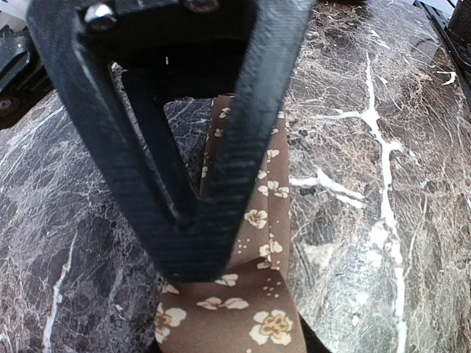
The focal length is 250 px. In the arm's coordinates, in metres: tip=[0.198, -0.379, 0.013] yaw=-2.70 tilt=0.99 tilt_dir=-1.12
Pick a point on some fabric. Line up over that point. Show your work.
Fabric: at (244, 312)
Where the gripper would land: (235, 311)
Offset right in the picture: about 0.004 m
Offset up in the picture: about -0.002 m
Picture right, in the arm's axes = (cos(yaw), sin(yaw)) = (cos(-2.70), sin(-2.70)) = (-0.904, -0.427)
Picture up, in the arm's axes = (-sin(yaw), cos(yaw)) = (0.427, -0.904)
Move = offset right * picture right + offset up * picture up = 0.004 * (-0.904, -0.427) + (-0.002) * (0.427, -0.904) = (-0.004, 0.000) m
New position = tip + move = (0.198, -0.379) + (-0.004, 0.000) = (0.194, -0.379) m
Distance to move = sqrt((-0.004)^2 + 0.000^2) = 0.004 m
Lined up before moving (within 0.02 m)? 0.004 < 0.02, so yes
